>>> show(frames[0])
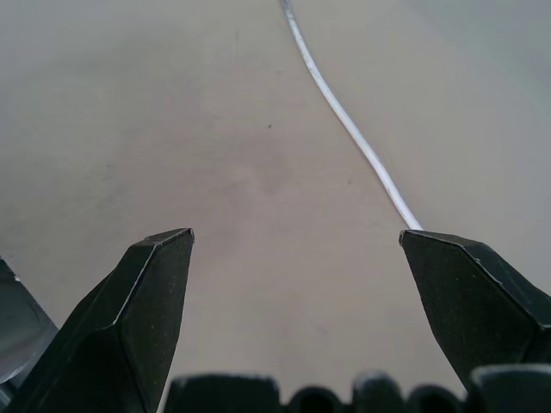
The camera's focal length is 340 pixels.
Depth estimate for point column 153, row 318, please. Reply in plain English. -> The depth is 7.0 centimeters.
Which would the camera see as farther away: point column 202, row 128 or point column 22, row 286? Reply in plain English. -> Point column 202, row 128, I'd say.
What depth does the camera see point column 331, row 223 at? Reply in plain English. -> Looks like 22.9 centimeters.
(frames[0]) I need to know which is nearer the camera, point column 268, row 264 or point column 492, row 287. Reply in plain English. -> Point column 492, row 287, by the look of it.
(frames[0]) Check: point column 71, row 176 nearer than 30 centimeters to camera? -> Yes
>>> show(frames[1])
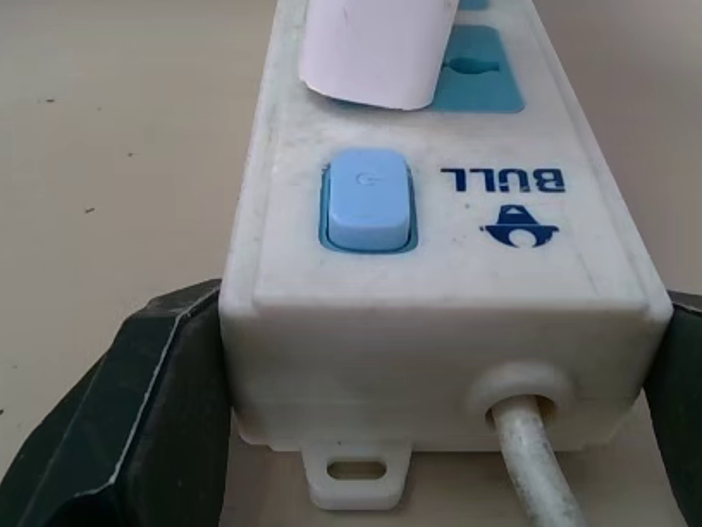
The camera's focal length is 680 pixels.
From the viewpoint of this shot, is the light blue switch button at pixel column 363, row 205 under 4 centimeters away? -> No
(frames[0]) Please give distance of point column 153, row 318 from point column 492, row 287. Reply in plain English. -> About 6.8 centimeters apart.
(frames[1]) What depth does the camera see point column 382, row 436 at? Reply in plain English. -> Somewhere near 9.1 centimeters.
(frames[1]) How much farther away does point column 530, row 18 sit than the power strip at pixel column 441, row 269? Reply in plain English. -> Depth difference is 4.5 centimeters.
